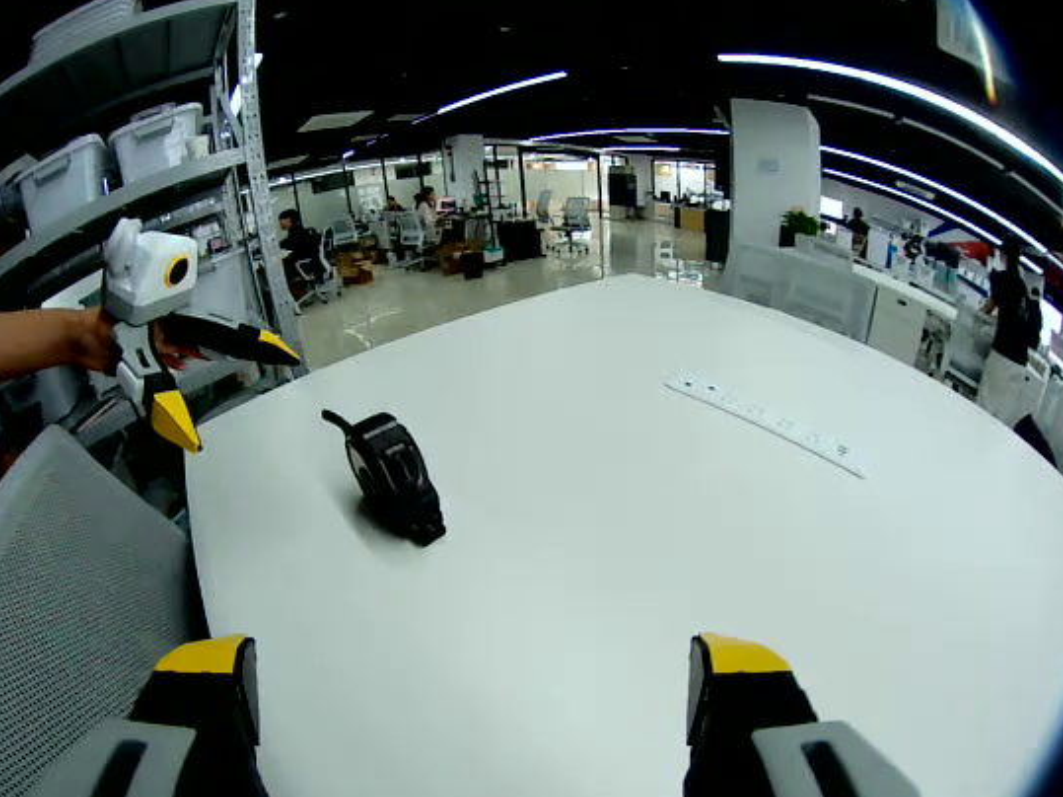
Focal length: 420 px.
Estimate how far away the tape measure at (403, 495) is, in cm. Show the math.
Real size ≈ 11.3 cm
Edge pixels: (364, 418), (427, 543)
Size in pixels = √((427 - 364)² + (543 - 418)²) = 140 px
Depth = focal length · real size / size in pixels = 420 · 11.3 / 140 = 33.9 cm
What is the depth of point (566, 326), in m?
0.73
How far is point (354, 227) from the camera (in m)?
5.14
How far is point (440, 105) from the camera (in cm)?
427.1
